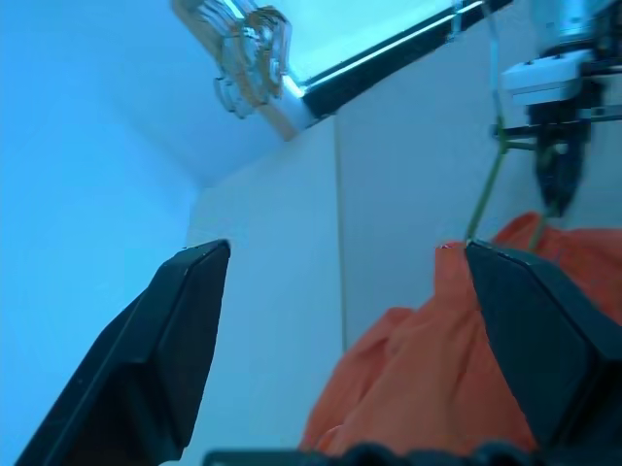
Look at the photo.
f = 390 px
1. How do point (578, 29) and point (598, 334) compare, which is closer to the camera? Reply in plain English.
It's point (598, 334).
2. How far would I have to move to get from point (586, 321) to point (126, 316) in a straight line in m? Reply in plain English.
Straight line: 0.080 m.
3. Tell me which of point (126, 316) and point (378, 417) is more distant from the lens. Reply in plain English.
I think point (378, 417).
